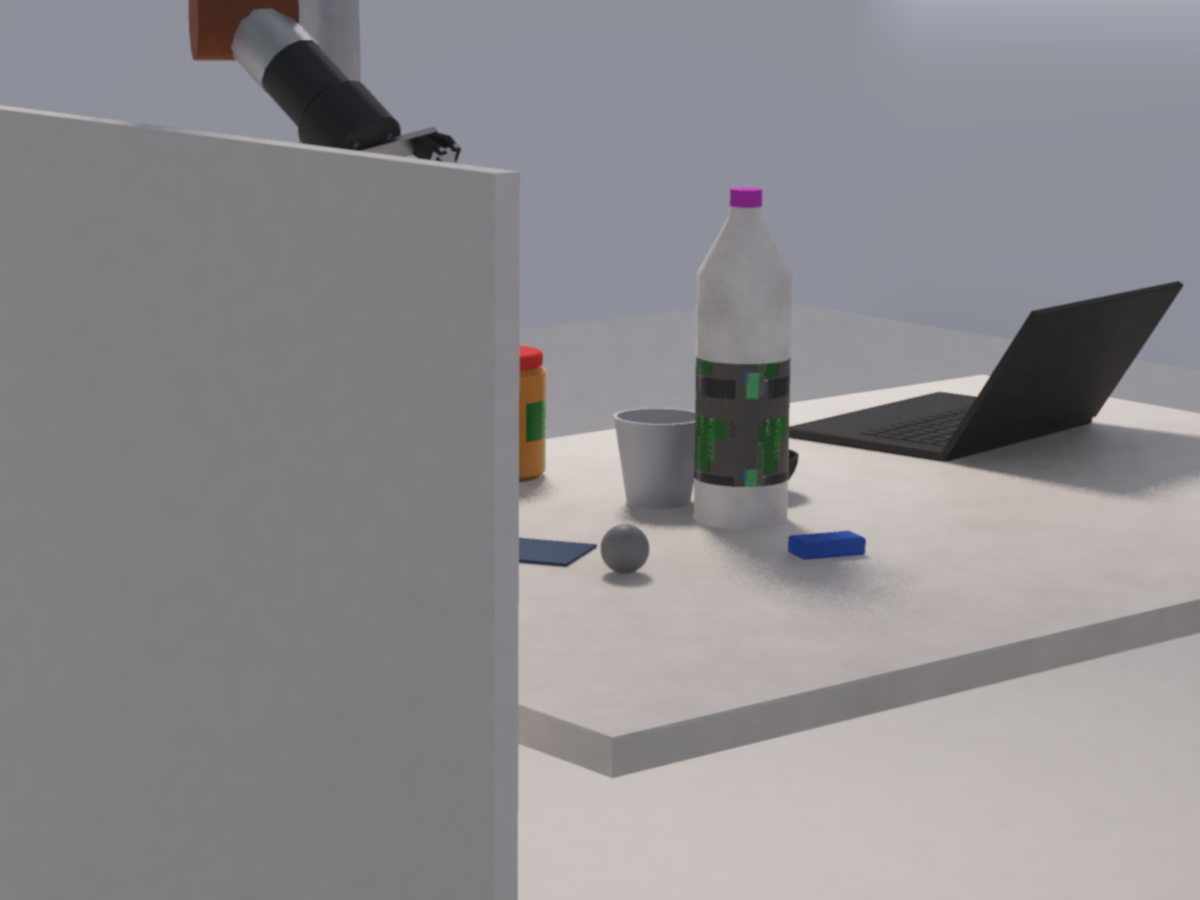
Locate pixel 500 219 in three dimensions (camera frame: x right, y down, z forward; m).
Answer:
(-0.064, -0.149, 1.864)

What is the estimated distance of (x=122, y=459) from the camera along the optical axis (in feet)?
7.427

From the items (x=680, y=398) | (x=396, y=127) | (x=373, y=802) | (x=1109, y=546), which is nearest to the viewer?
(x=373, y=802)

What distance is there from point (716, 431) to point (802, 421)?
22.24 inches

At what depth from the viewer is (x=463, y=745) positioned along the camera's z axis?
6.418 ft

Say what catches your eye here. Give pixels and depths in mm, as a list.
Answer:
- block (826, 545): 2553 mm
- ball (624, 548): 2469 mm

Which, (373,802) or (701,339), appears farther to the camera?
(701,339)

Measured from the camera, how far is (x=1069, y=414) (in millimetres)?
3151

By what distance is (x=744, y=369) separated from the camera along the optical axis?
2639 millimetres

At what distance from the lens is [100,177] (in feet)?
7.345

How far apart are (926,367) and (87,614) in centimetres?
561.1

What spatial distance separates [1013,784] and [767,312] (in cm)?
170.2

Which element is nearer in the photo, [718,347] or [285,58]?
[285,58]

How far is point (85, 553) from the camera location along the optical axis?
2327mm

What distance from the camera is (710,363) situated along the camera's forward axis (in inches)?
104.40

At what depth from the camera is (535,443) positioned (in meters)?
2.869

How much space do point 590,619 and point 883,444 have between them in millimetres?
775

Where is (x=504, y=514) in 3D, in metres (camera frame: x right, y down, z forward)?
(-0.063, 0.043, 1.903)
